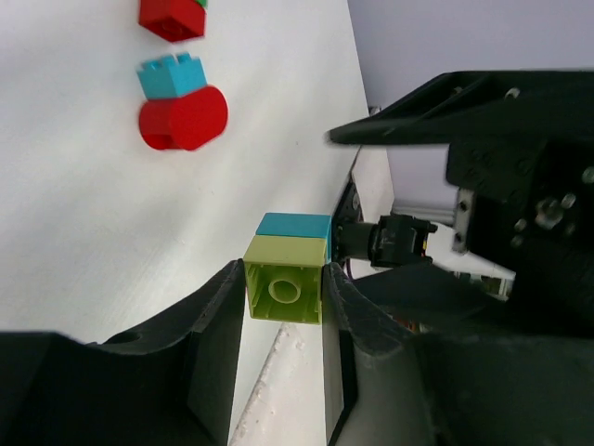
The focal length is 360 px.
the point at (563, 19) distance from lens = 50.1 cm
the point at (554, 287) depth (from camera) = 16.3 cm
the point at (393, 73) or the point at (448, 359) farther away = The point at (393, 73)
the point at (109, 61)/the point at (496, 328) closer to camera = The point at (496, 328)
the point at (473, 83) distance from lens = 16.4 cm
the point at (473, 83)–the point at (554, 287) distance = 10.0 cm
